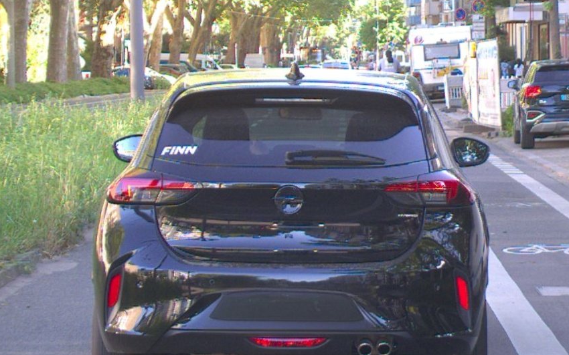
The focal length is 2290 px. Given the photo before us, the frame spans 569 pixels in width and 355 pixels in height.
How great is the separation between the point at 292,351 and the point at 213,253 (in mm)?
492

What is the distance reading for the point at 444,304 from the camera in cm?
905

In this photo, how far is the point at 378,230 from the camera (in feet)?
29.6

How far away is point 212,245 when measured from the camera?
29.5ft

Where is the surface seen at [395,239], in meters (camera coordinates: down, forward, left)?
(0.24, 9.01, -0.44)

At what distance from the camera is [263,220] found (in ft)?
29.5

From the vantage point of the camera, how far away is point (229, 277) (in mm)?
9064

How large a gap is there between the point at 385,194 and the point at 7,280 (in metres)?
5.93

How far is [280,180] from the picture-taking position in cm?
917

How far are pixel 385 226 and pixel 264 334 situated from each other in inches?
25.1

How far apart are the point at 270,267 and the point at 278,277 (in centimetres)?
6

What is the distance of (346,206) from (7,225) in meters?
7.29

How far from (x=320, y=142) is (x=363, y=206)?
0.46 m

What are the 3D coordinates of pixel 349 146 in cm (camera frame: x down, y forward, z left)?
(-12, 944, -27)

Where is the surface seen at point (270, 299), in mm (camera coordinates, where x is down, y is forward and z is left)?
(479, 9061, 55)

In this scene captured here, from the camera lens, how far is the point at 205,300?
9082 millimetres

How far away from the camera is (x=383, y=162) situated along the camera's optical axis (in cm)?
926

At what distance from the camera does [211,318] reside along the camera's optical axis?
8971mm
